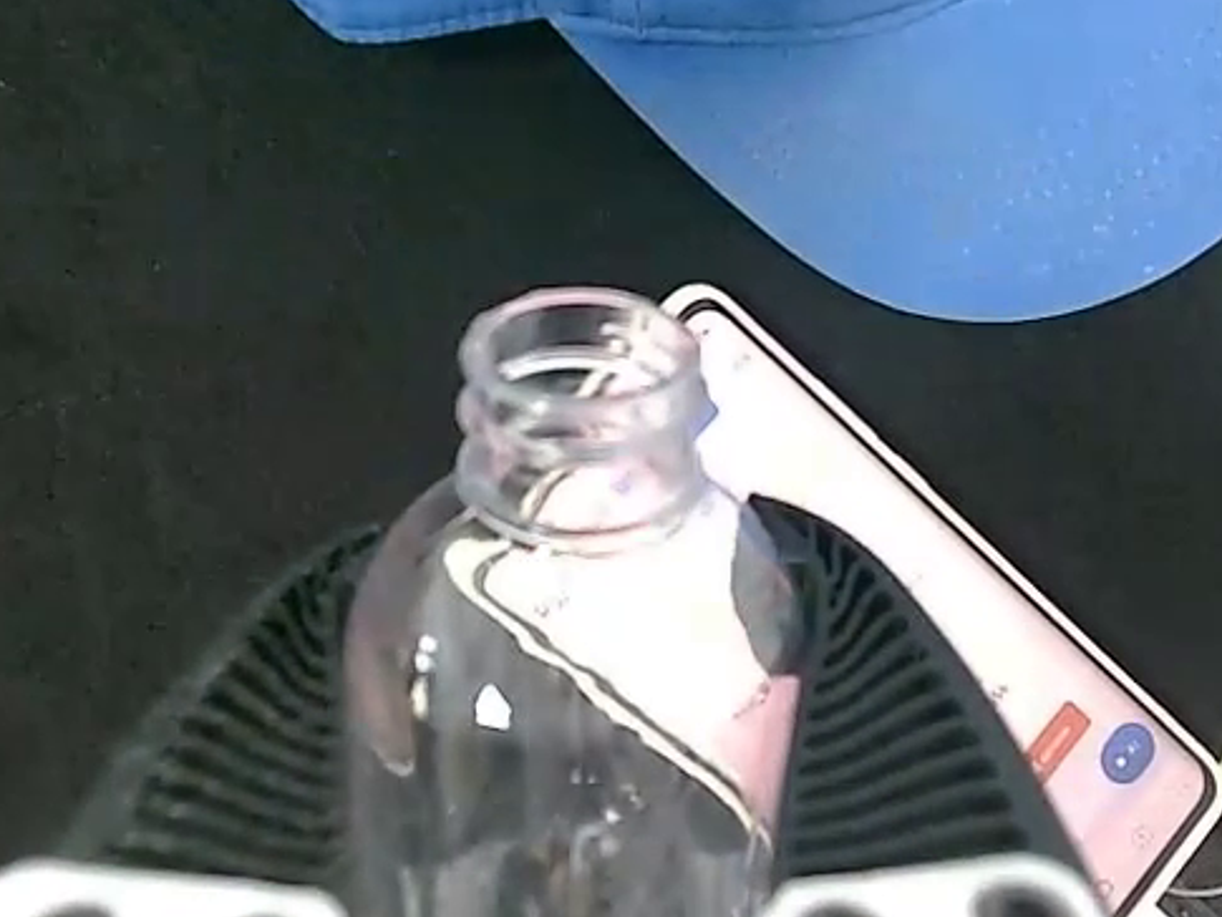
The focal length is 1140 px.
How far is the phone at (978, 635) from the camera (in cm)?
23.9
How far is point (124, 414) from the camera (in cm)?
22.3
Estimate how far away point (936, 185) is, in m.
0.24
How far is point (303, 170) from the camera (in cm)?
23.2
